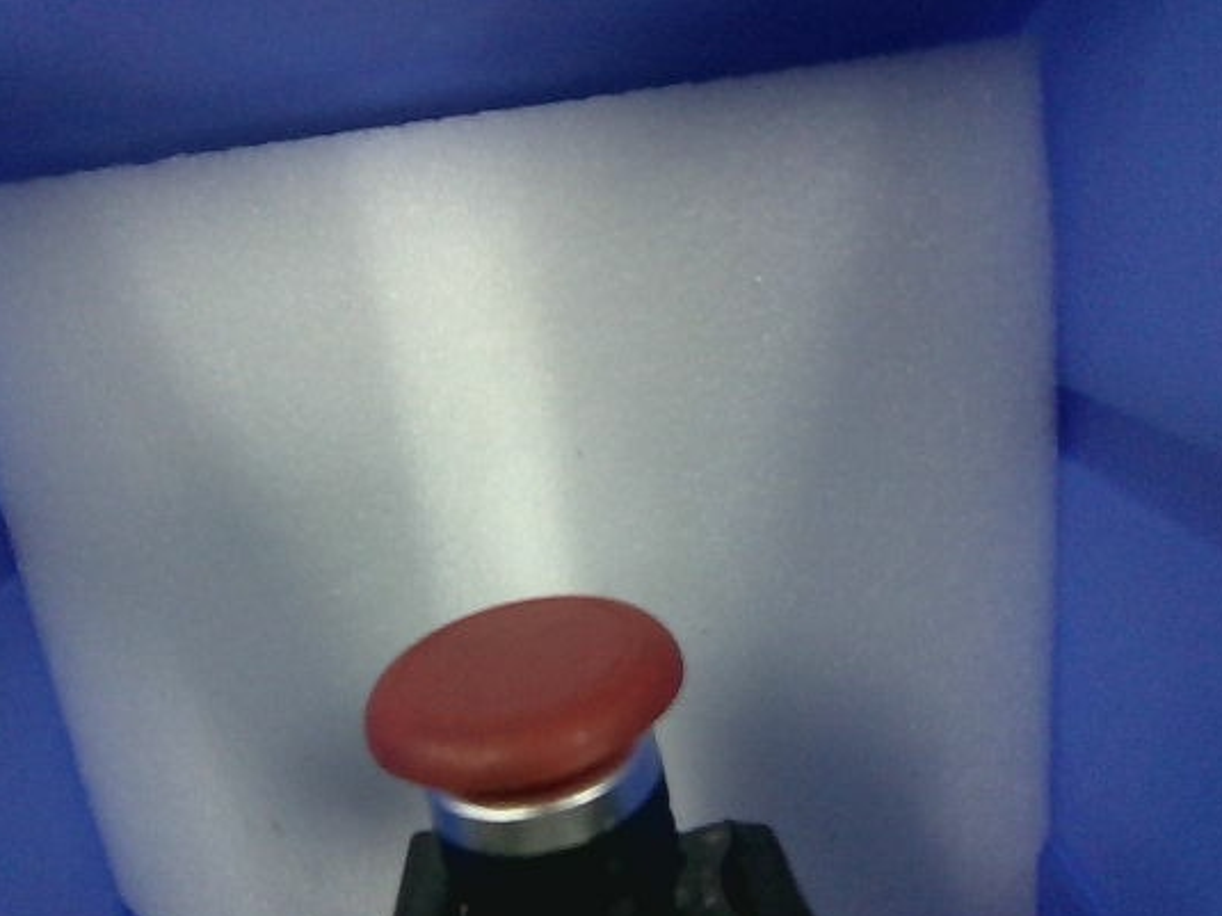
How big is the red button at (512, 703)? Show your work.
Actual size ≈ 4.1 cm
Edge pixels: (368, 740), (682, 661)
Size in the image = √((682 - 368)² + (740 - 661)²) = 324 px
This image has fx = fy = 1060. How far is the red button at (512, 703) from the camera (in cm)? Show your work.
Distance from the camera = focal length × actual size / size in the image = 1060 × 4.1 / 324 = 13.4 cm
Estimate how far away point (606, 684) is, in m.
0.130
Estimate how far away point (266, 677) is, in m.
0.189
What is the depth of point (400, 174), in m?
0.162
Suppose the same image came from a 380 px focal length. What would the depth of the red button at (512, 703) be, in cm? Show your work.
Distance from the camera = focal length × actual size / size in the image = 380 × 4.1 / 324 = 4.8 cm
